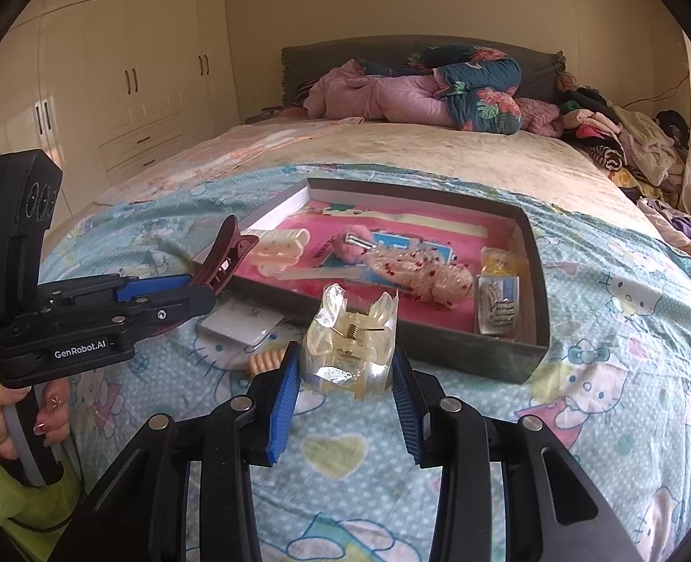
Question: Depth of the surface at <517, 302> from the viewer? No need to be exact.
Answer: 174 mm

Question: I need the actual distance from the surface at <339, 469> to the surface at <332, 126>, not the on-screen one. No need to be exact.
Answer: 1193 mm

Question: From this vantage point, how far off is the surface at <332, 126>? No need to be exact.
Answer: 1055 mm

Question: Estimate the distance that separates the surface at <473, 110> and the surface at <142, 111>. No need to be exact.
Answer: 2308 mm

